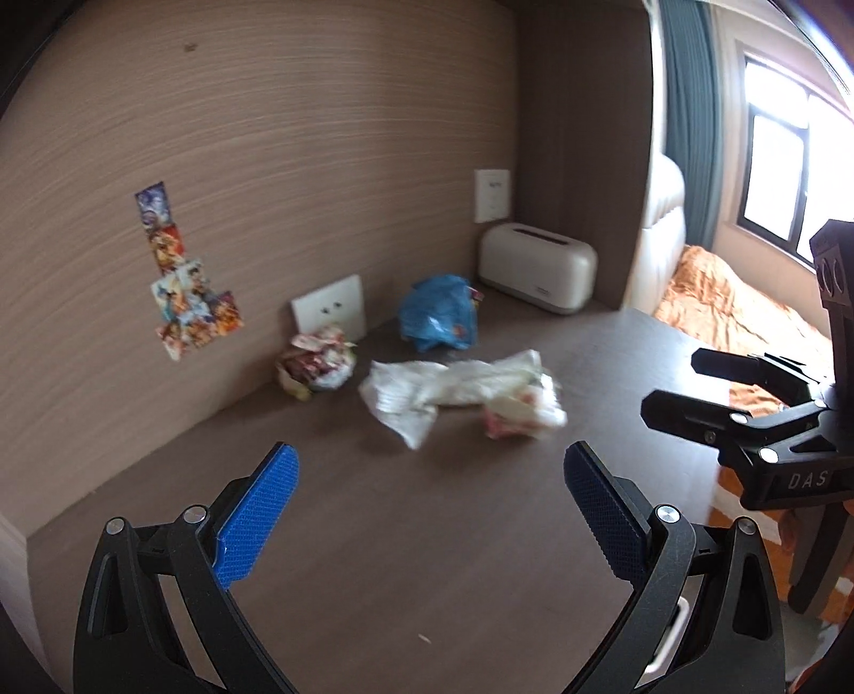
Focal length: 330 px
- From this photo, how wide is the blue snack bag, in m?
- approximately 0.083 m
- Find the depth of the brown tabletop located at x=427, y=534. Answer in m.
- approximately 0.212 m
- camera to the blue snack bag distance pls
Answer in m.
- approximately 0.339 m
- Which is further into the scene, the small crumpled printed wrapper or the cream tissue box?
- the cream tissue box
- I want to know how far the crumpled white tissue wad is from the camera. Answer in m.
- approximately 0.312 m
